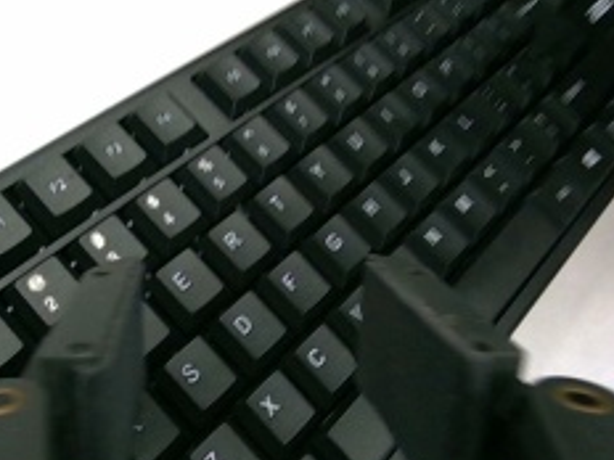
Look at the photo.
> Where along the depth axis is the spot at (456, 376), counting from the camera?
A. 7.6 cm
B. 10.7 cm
A.
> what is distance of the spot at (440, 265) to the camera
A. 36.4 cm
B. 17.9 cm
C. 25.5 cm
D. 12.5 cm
B.
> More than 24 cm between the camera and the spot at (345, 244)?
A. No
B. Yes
A.
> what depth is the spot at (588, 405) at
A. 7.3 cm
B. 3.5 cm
A.
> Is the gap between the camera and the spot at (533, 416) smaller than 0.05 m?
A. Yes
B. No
B.
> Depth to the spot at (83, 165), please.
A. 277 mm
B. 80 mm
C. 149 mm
C.
